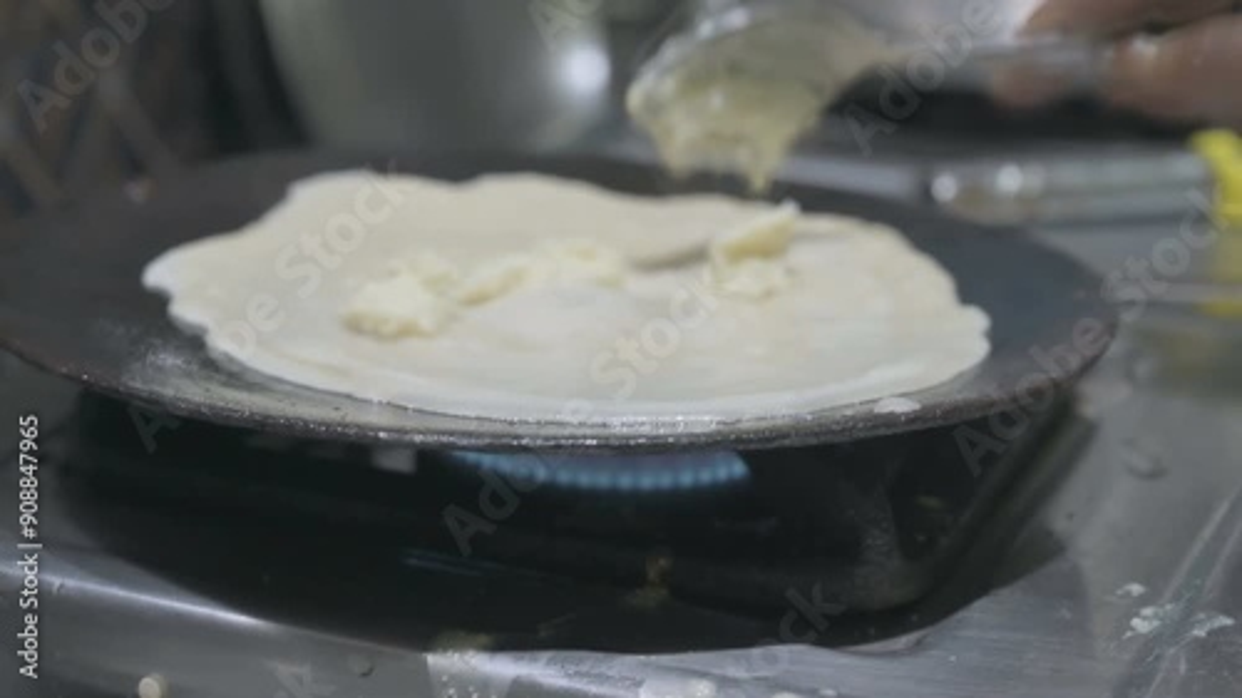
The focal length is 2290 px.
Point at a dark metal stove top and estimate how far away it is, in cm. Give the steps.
Pixel: (552, 507)
Edge pixels: (60, 485), (984, 522)
Size in the image = √((984 − 60)² + (522 − 485)²) = 925 px
Physical size ≈ 25.6 cm
Depth = focal length × physical size ÷ size in the image = 2290 × 25.6 ÷ 925 = 63.4 cm
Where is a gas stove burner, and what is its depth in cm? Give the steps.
Pixel: (614, 470)
Edge pixels: (443, 455), (748, 475)
Size in the image = √((748 − 443)² + (475 − 455)²) = 306 px
Physical size ≈ 8.6 cm
Depth = focal length × physical size ÷ size in the image = 2290 × 8.6 ÷ 306 = 64.4 cm
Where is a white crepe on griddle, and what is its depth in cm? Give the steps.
Pixel: (570, 299)
Edge pixels: (145, 276), (987, 321)
Size in the image = √((987 − 145)² + (321 − 276)²) = 843 px
Physical size ≈ 25.7 cm
Depth = focal length × physical size ÷ size in the image = 2290 × 25.7 ÷ 843 = 69.8 cm
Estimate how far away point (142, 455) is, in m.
0.662
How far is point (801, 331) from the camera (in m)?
0.687
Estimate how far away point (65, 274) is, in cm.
69.8
